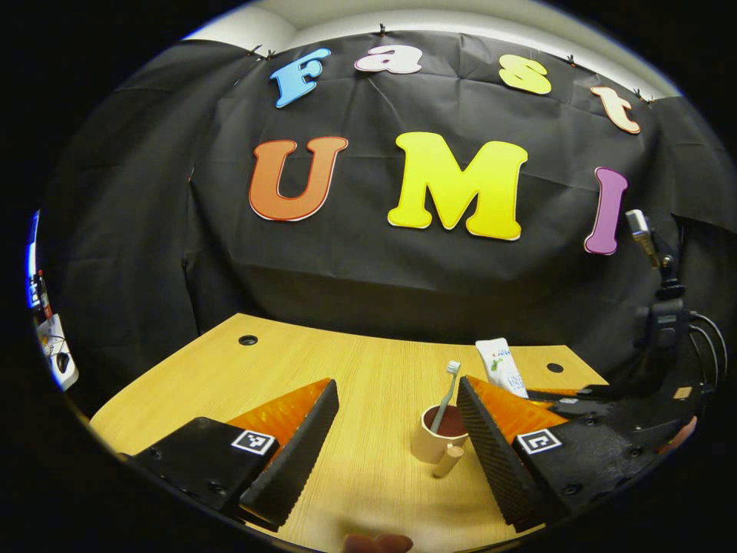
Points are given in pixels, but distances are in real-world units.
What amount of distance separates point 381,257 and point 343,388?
353 millimetres

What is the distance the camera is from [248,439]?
0.200 ft

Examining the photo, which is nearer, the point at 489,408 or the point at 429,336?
the point at 489,408

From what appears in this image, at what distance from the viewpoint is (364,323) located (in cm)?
64.6

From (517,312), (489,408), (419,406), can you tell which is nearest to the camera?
(489,408)

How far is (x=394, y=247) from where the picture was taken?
1.935ft

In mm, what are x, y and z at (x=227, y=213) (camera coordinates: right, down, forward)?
(-423, -210, 620)

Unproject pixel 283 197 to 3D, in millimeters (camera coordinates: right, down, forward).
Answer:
(-237, -243, 611)

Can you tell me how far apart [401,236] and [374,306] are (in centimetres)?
21.1

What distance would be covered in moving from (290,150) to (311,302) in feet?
1.603

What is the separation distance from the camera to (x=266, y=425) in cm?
8.1

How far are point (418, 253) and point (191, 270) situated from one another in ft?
2.226

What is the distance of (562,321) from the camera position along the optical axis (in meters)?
0.543

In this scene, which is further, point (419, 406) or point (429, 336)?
point (429, 336)

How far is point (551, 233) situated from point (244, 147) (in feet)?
3.033

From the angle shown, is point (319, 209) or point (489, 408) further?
point (319, 209)

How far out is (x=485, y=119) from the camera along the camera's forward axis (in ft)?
1.521

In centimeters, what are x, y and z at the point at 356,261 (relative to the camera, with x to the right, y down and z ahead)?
(-3.0, -4.2, 61.1)

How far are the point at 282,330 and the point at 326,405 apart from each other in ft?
1.782

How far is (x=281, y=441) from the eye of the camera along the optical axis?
7.0 centimetres

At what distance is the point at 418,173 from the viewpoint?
53.9cm

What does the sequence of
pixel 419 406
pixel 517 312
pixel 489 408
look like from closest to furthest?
1. pixel 489 408
2. pixel 419 406
3. pixel 517 312

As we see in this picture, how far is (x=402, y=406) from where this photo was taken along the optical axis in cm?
36.3
